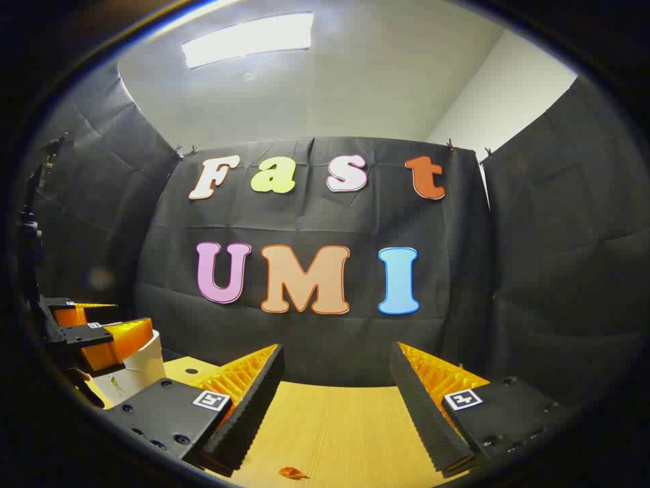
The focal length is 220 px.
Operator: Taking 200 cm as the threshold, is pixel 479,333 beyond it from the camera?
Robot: no
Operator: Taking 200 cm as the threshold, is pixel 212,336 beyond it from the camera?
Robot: no
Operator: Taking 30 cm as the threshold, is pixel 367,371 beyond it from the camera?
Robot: yes
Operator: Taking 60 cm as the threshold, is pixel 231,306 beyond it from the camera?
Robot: yes
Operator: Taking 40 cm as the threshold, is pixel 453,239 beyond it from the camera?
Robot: yes
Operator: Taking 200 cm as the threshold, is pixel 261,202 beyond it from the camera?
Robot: no
